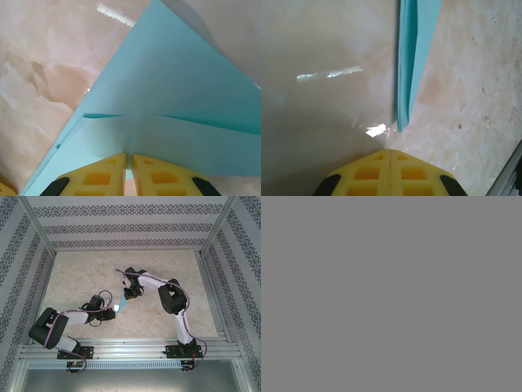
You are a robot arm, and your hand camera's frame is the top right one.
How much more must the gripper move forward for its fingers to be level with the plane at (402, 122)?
13 mm
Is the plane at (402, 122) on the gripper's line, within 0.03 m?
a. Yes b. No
a
